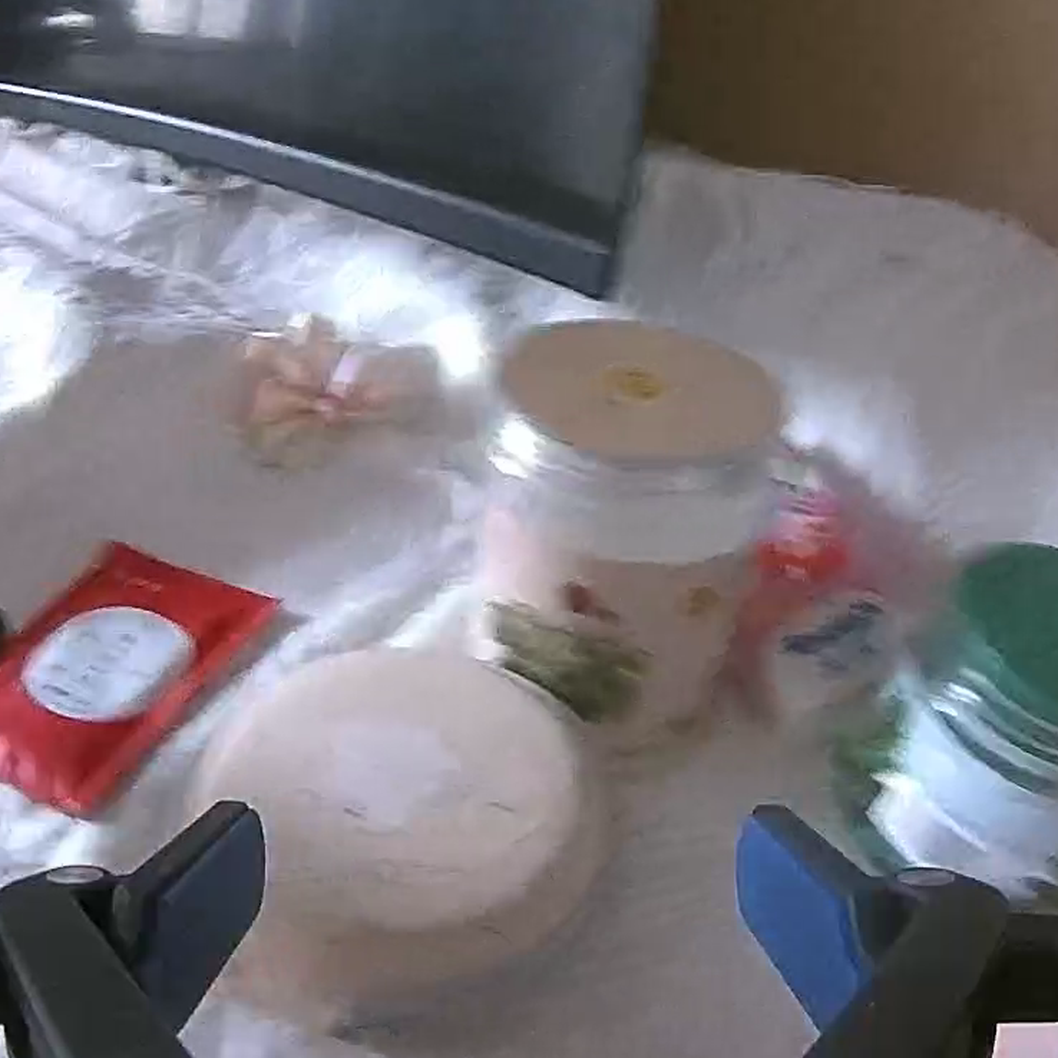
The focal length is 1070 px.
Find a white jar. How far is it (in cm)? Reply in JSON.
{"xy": [637, 439], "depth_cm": 23.6}
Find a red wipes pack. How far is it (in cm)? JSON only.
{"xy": [79, 698], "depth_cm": 28.2}
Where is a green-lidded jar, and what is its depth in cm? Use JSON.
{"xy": [1011, 750], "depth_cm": 21.2}
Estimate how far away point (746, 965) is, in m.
0.238
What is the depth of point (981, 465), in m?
0.342
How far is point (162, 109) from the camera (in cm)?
44.0
